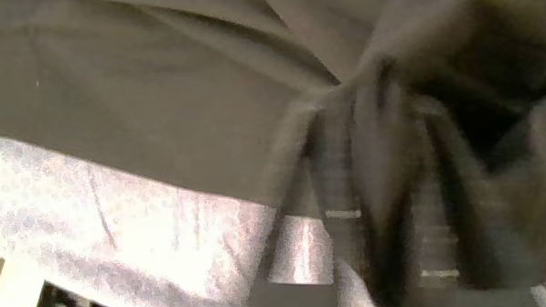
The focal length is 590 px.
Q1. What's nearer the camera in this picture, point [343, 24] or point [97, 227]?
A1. Point [343, 24].

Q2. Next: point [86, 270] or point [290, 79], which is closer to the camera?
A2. Point [290, 79].

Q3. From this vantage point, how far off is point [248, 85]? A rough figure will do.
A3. 22 cm.

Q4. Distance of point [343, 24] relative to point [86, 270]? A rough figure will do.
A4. 20 cm.

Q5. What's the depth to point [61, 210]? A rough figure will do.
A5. 31 cm.

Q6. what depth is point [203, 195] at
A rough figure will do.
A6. 27 cm.

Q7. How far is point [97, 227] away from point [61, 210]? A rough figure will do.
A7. 2 cm.

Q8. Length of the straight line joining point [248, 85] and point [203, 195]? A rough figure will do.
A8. 7 cm.

